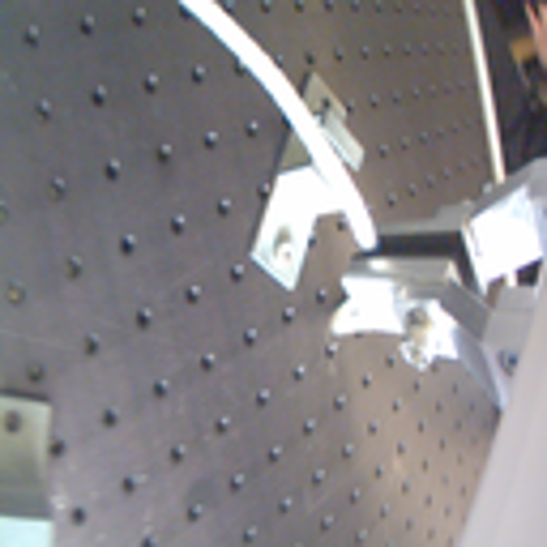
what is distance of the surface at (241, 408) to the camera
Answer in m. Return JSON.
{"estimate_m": 0.217}

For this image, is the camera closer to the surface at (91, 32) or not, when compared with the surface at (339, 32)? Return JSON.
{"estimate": true}

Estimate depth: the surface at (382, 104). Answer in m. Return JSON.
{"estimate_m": 0.283}

